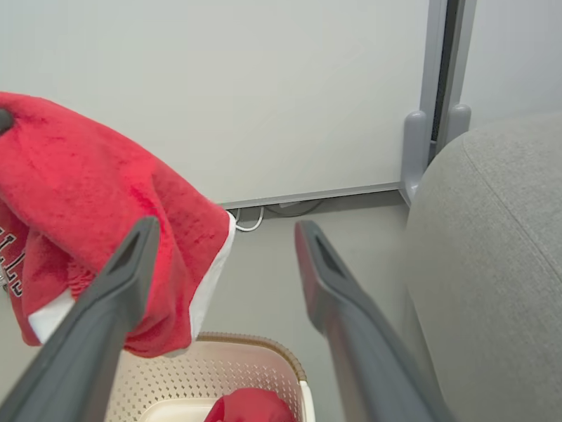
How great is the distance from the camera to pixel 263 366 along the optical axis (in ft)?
1.510

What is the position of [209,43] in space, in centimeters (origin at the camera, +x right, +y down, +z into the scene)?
(-13.0, -30.5, 60.7)

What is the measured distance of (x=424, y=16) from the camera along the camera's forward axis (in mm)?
606

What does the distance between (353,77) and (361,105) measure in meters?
0.061

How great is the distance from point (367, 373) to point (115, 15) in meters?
0.700

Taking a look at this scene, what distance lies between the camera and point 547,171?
1.082 ft

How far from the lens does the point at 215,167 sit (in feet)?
2.509

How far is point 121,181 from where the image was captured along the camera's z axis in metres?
0.159

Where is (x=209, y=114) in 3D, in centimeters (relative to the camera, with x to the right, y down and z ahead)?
(-14.8, -19.9, 68.9)

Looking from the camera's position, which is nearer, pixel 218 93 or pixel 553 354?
pixel 553 354

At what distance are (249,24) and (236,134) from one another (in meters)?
0.211

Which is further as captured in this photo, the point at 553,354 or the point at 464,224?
the point at 464,224

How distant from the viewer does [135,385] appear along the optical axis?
18.87 inches

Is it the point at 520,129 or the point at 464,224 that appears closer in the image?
the point at 464,224

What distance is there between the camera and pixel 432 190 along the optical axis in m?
0.435

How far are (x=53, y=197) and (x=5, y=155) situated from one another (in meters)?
0.027

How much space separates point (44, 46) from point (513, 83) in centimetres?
88.6

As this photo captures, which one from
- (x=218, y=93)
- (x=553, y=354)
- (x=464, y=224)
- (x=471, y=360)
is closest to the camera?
(x=553, y=354)

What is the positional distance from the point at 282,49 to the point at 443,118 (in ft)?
1.146

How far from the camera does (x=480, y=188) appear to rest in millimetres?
360

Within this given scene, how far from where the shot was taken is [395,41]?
627mm

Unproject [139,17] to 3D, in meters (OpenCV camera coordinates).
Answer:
(-0.250, -0.345, 0.572)

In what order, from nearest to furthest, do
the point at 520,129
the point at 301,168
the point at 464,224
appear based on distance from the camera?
1. the point at 464,224
2. the point at 520,129
3. the point at 301,168
